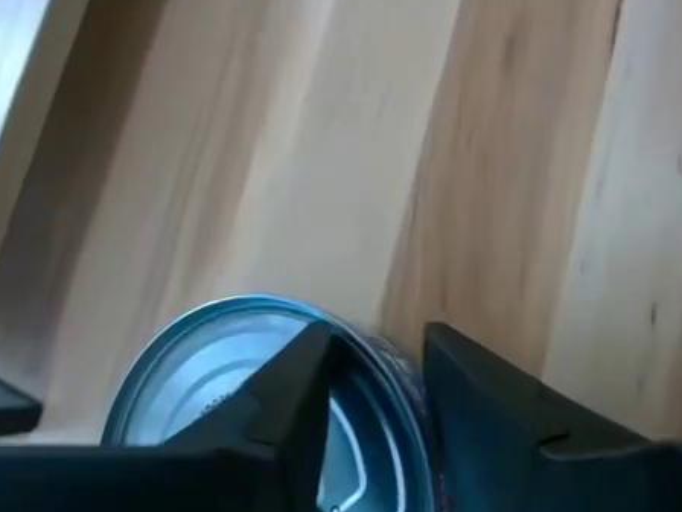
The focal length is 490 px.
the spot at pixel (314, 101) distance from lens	14.5 cm
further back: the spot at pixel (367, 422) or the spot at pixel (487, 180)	the spot at pixel (487, 180)
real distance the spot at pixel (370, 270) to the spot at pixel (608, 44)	7.8 cm
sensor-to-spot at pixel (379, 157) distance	13.3 cm
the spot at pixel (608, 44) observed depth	11.6 cm
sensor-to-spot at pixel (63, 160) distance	18.2 cm
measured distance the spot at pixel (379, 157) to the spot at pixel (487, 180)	2.9 cm
